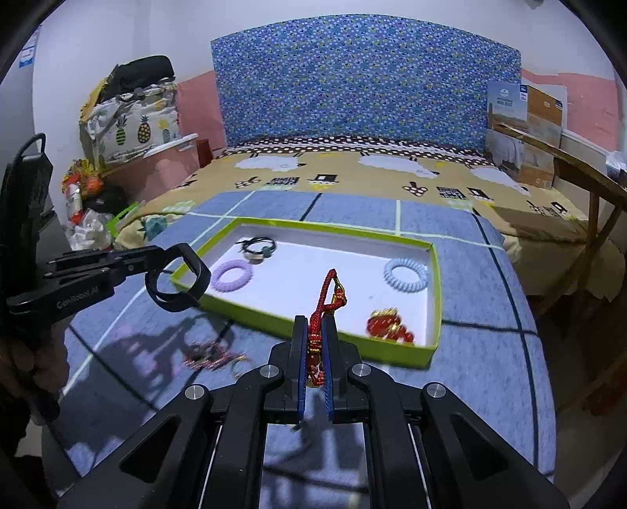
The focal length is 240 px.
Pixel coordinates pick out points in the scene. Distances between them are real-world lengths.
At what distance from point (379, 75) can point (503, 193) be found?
3.019 feet

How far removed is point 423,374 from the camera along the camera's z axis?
17.3 centimetres

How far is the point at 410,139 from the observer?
1.21 metres

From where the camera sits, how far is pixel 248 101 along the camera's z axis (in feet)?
4.07

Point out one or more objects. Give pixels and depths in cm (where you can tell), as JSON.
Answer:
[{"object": "pale blue coil band", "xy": [405, 275]}, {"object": "red cord bracelet", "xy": [327, 292]}, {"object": "blue-grey blanket", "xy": [489, 352], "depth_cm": 17.4}, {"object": "purple coil band", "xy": [231, 275]}, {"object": "pink chain bracelet", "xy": [211, 356]}, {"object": "black hair tie", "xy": [257, 246]}]

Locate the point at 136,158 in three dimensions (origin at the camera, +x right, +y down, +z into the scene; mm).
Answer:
(-812, -484, 822)

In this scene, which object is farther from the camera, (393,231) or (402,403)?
(393,231)

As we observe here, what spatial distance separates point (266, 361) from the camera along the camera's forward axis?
0.20 metres

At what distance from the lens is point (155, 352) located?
0.650ft

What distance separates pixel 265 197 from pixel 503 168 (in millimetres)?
1245

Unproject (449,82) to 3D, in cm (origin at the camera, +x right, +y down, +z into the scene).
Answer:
(78.5, -103.2, 91.3)

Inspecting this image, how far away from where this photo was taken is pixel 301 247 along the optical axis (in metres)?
0.33

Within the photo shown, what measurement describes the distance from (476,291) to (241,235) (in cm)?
33.7

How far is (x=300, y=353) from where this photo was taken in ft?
0.30

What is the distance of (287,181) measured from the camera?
0.77 meters

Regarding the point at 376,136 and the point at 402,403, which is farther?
the point at 376,136

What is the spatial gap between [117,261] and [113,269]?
0.45 inches

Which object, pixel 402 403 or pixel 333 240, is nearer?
pixel 402 403
